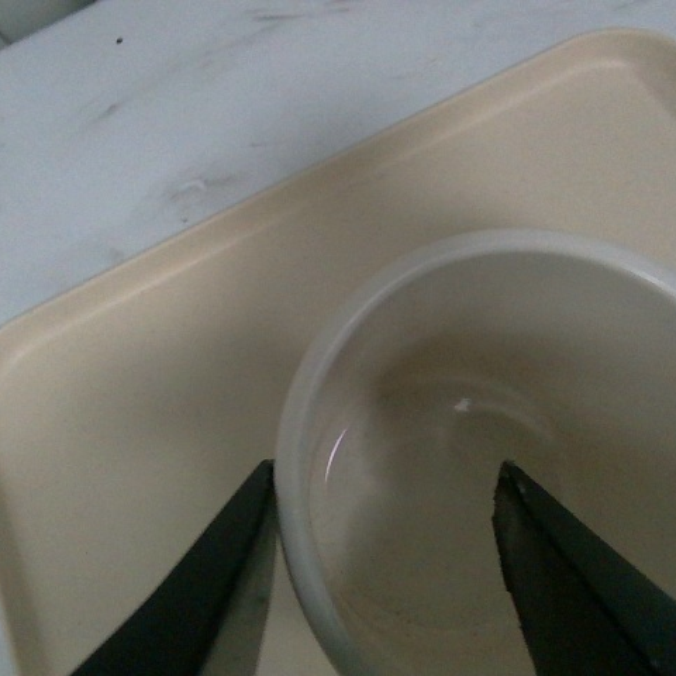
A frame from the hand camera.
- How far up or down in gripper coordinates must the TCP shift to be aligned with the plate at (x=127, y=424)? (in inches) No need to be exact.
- Move the gripper 2 inches down.
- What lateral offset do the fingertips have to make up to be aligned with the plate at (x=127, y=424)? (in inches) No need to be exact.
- Best guess: 3 inches to the left.
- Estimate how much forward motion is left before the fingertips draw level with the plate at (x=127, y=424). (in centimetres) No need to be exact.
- About 8 centimetres, forward only.
